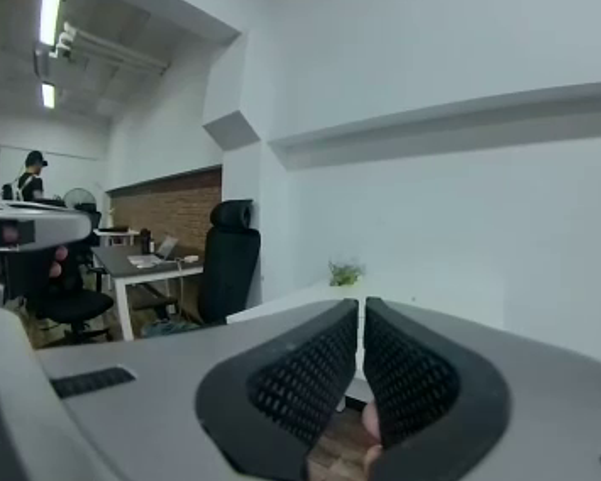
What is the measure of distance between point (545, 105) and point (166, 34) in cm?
418.4

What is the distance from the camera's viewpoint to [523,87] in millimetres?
509

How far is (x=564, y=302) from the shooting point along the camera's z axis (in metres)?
0.635

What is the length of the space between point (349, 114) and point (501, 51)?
2.166ft

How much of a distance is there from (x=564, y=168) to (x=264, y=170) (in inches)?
54.97

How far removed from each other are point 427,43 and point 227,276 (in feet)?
4.633

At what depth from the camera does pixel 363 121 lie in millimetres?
956

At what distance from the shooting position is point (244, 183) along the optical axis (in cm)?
147.4

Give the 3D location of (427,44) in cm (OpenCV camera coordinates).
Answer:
(45.9, -74.0, 70.2)

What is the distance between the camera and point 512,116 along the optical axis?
0.663 m

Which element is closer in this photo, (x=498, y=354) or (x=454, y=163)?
(x=498, y=354)

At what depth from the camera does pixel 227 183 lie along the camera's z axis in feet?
5.247

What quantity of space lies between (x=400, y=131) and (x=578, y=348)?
3.850ft

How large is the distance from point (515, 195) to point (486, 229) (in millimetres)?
171

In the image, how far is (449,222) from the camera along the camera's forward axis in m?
0.905

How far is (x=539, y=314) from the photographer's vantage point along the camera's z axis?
0.706 m

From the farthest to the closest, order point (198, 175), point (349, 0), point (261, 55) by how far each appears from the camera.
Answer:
point (198, 175) → point (261, 55) → point (349, 0)

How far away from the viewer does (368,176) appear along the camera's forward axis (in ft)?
3.717

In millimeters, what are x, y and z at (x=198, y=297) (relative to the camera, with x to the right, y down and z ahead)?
(-587, 335, 1530)

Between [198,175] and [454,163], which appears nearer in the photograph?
[454,163]

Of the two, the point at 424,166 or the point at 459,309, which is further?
the point at 424,166

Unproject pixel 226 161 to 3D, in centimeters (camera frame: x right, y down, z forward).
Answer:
(-49.1, -48.3, 161.0)

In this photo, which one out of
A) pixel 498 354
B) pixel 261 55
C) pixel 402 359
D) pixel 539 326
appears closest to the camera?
pixel 498 354
